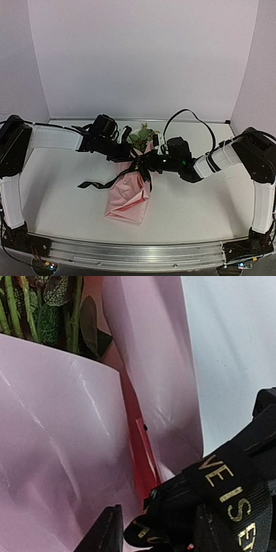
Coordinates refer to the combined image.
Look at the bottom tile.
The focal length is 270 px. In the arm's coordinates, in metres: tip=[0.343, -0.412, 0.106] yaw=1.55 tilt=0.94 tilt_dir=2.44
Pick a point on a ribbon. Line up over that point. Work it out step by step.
Ribbon: at (231, 500)
Spot straight below the gripper: (163, 516)
Gap right in the image ≈ 0.013 m
Gap up in the image ≈ 0.008 m
Image right, in the arm's axes = (cos(yaw), sin(yaw)) = (cos(1.55), sin(1.55)) = (0.021, 1.000)
Image up, in the arm's axes = (-sin(yaw), cos(yaw)) = (-1.000, 0.021)
Move = gap right * image right + gap up * image up = 0.013 * (0.021, 1.000) + 0.008 * (-1.000, 0.021) = (-0.008, 0.013) m
Target = tip + move = (0.343, -0.412) + (-0.008, 0.013) = (0.335, -0.399) m
Distance to move = sqrt((-0.008)^2 + 0.013^2) = 0.015 m
Lined up before moving (within 0.02 m)? 0.015 < 0.02, so yes
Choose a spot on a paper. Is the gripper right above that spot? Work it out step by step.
Paper: at (20, 457)
Spot straight below the gripper: (163, 516)
Gap right in the image ≈ -0.047 m
Gap up in the image ≈ 0.022 m
Image right, in the arm's axes = (cos(yaw), sin(yaw)) = (cos(1.55), sin(1.55)) = (0.021, 1.000)
Image up, in the arm's axes = (-sin(yaw), cos(yaw)) = (-1.000, 0.021)
Move = gap right * image right + gap up * image up = -0.047 * (0.021, 1.000) + 0.022 * (-1.000, 0.021) = (-0.023, -0.047) m
Target = tip + move = (0.343, -0.412) + (-0.023, -0.047) = (0.320, -0.459) m
Distance to move = sqrt((-0.023)^2 + (-0.047)^2) = 0.052 m
Lined up (within 0.02 m)? 0.052 >= 0.02, so no
